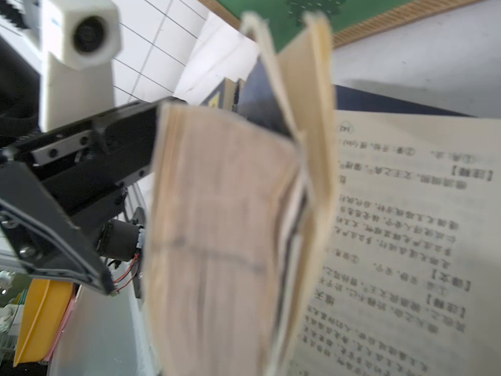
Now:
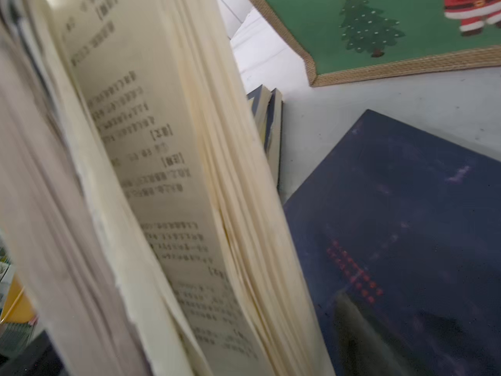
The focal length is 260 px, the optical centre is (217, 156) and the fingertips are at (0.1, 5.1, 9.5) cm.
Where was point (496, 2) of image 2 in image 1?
out of view
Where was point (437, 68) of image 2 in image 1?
[380, 27]
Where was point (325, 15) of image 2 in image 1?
out of view
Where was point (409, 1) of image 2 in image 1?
out of view
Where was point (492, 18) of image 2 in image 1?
out of view
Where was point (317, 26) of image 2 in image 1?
[263, 9]
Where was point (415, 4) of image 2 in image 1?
out of view
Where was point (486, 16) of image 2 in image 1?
out of view
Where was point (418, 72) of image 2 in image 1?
[364, 36]
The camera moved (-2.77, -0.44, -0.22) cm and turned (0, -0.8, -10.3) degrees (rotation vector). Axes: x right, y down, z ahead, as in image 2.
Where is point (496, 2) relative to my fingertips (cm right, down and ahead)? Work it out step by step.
Same point in image 1: out of view, so can't triangulate
Estimated depth ≈ 16.3 cm
Right of the camera ≈ 17.6 cm
Down from the camera ≈ -9.0 cm
From the fingertips = (right, down, depth) - fingertips = (17.6, -9.0, 16.3) - (0.1, 5.1, 9.5) = (17.5, -14.1, 6.8) cm
Would the fingertips close on that exact spot? no
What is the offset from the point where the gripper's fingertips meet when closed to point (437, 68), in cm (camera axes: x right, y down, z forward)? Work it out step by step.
Same point in image 1: (380, 27)
Lens distortion: small
Without the rotation = (380, 27) rotated by (0, 0.8, 10.3) degrees = (406, 58)
Parallax in x = 406 - 437 = -31 px
Pixels from centre = 406 - 217 = 189 px
Depth = (focal length × move right - pixels from centre × move ahead) / parallax = (260 × (-2.77) - 189 × (-0.22)) / (-31) = (-720.2 - (-41.58)) / (-31) = -678.62 / (-31) = 21.9 cm
Right of the camera ≈ 18.6 cm
Down from the camera ≈ -6.9 cm
From the fingertips = (right, down, depth) - fingertips = (18.6, -6.9, 21.9) - (0.1, 5.1, 9.5) = (18.5, -12.0, 12.4) cm
Would the fingertips close on that exact spot? no
